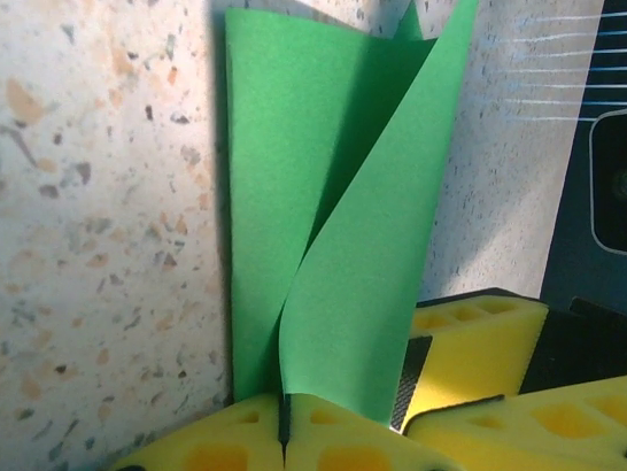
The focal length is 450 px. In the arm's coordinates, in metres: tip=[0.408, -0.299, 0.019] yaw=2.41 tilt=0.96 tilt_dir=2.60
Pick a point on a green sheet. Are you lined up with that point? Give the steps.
Green sheet: pixel (341, 114)
Where the gripper would land if lowered vertically: (261, 407)
Gap right in the image ~ 0.020 m
Gap up in the image ~ 0.061 m
Image right, in the arm's axes = (cos(yaw), sin(yaw)) = (cos(2.41), sin(2.41)) = (-0.744, 0.668)
Image up, in the arm's axes = (-sin(yaw), cos(yaw)) = (-0.668, -0.744)
Move = gap right * image right + gap up * image up = 0.020 * (-0.744, 0.668) + 0.061 * (-0.668, -0.744) = (-0.056, -0.032) m
Goal = tip + move = (0.408, -0.299) + (-0.056, -0.032) = (0.352, -0.331) m
Distance to move = sqrt((-0.056)**2 + (-0.032)**2) = 0.064 m
Lined up (within 0.02 m)? 0.064 >= 0.02, so no
